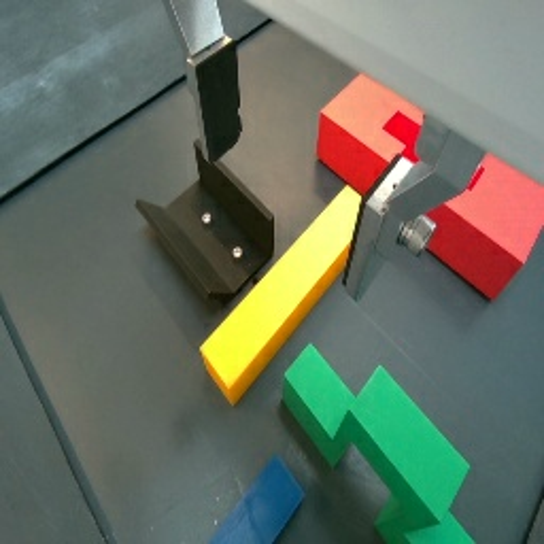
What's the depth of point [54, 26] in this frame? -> The estimated depth of point [54, 26] from the camera is 16in.
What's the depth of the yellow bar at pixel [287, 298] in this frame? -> The estimated depth of the yellow bar at pixel [287, 298] from the camera is 12in.
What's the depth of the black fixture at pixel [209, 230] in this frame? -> The estimated depth of the black fixture at pixel [209, 230] from the camera is 14in.
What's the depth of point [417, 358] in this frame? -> The estimated depth of point [417, 358] from the camera is 12in.
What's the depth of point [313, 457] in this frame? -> The estimated depth of point [313, 457] from the camera is 11in.
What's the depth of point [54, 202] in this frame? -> The estimated depth of point [54, 202] from the camera is 15in.
